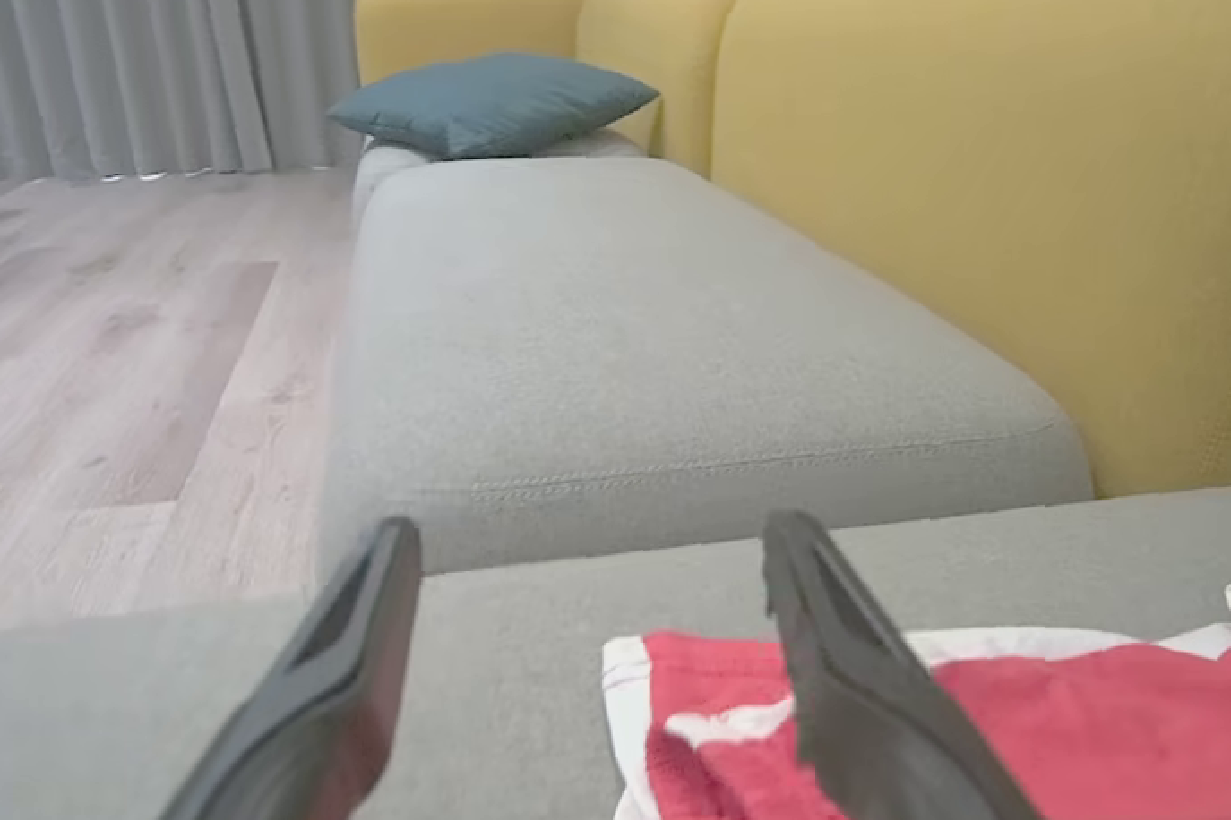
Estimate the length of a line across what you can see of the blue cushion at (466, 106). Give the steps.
Physical size: about 64.3 cm
Edges: (330, 111), (657, 100)
Apparent size = sqrt((657 - 330)^2 + (111 - 100)^2) = 327 px
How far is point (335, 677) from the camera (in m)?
0.080
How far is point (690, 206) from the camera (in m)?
1.145
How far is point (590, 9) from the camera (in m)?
2.375
